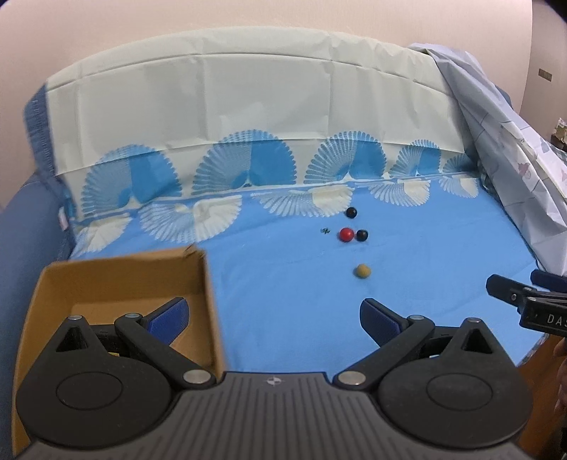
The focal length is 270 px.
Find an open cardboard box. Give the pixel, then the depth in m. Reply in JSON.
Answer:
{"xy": [117, 279], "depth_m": 0.358}

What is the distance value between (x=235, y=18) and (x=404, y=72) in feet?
1.702

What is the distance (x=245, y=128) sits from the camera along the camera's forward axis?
0.586 m

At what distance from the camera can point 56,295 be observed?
0.318 m

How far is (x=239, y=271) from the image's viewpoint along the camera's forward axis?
49.5cm

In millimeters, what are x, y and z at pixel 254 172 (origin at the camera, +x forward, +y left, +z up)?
(649, 53, 162)

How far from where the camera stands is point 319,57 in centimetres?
54.6

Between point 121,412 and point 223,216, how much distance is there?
0.573 metres

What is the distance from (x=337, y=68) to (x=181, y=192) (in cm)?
51.5

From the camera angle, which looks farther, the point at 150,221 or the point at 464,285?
the point at 150,221

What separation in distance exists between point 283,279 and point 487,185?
2.977 feet

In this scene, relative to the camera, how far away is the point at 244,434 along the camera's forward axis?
4.1cm

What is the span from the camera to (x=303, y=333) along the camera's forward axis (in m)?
0.405

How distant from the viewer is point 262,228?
22.92 inches

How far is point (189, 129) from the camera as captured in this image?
1.789ft

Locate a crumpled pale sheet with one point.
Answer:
(513, 149)

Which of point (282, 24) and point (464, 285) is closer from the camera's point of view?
point (464, 285)

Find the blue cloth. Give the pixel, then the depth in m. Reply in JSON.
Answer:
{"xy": [283, 283], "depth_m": 0.478}

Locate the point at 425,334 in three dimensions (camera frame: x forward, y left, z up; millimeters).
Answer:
(78, -53, -35)
